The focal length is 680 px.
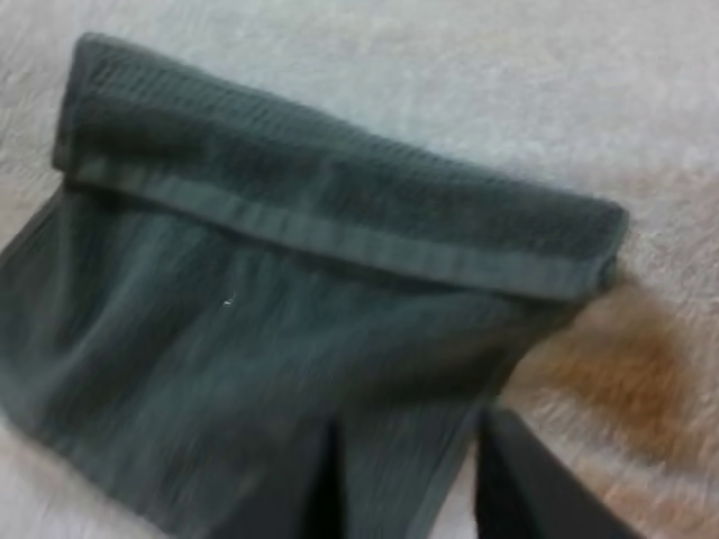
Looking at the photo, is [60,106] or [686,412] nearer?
[686,412]

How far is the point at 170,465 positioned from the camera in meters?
0.347

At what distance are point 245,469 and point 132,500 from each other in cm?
6.4

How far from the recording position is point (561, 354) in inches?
12.31

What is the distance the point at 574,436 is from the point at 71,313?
27.1cm

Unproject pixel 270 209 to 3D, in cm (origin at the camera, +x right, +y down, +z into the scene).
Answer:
(-5.1, -3.7, 36.1)

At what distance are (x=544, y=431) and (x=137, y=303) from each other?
0.220 metres

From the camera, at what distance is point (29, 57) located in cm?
43.1

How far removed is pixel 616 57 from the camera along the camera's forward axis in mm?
342

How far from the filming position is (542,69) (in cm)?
35.2

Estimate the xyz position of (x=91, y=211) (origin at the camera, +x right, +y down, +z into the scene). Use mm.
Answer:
(-156, -39, 390)

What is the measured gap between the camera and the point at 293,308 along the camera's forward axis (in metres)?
0.348

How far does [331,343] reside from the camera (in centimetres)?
33.9

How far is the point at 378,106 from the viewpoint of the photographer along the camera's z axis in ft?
1.221

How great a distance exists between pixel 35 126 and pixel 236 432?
23.2cm

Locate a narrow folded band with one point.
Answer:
(327, 191)
